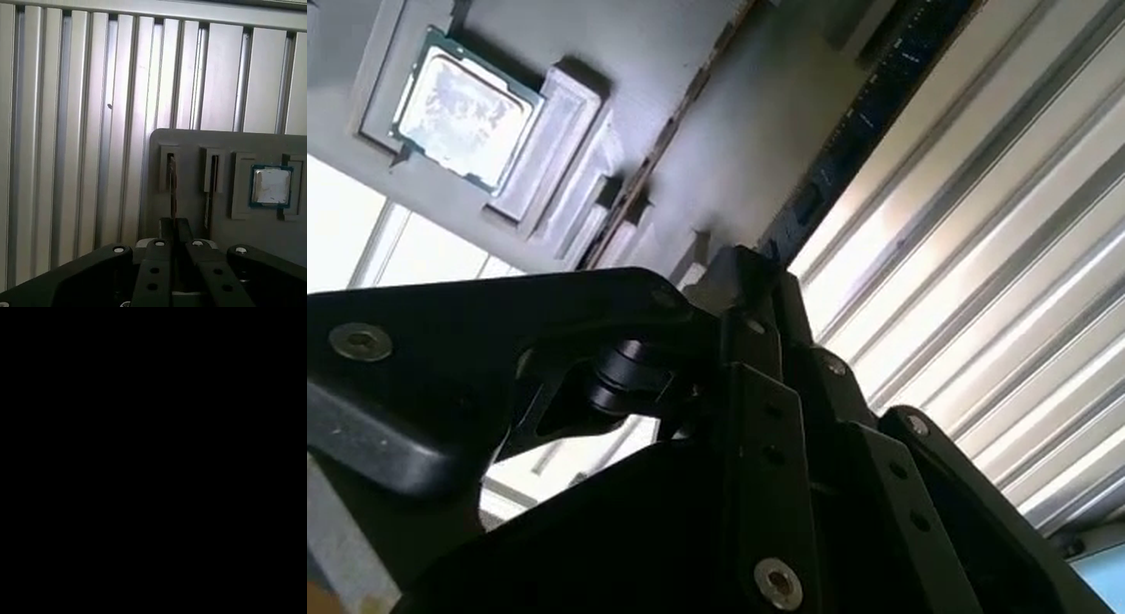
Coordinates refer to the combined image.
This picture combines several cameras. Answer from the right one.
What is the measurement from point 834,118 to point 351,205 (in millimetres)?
173

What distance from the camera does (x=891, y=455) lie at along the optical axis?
91mm

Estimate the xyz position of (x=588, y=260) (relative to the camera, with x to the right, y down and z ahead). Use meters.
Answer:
(-0.044, -0.016, 0.211)

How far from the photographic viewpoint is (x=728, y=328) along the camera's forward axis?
0.370ft

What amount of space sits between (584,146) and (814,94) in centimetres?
7.5

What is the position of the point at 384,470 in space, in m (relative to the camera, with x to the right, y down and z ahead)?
(-0.036, 0.018, 0.067)

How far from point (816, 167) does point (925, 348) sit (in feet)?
0.386

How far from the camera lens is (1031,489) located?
279 mm

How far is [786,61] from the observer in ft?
0.616

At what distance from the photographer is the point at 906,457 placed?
0.094 meters

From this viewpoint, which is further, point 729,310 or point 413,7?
point 413,7

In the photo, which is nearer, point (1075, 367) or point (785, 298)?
point (785, 298)

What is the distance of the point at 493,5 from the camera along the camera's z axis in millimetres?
183

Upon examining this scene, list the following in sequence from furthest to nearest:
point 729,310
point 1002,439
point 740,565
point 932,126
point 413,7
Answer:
1. point 1002,439
2. point 932,126
3. point 413,7
4. point 729,310
5. point 740,565

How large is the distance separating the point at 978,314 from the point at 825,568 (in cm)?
19.1

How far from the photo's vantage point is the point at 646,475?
82 millimetres

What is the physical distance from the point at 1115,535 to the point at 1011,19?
23.3cm

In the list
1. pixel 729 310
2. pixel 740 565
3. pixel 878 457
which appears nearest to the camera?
pixel 740 565

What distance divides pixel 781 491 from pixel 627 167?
0.152m

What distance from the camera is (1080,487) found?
0.278 m

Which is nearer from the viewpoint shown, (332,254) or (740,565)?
(740,565)

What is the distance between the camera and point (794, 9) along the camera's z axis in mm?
181

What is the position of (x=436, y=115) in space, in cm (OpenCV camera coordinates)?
(-8.5, -5.8, 18.8)
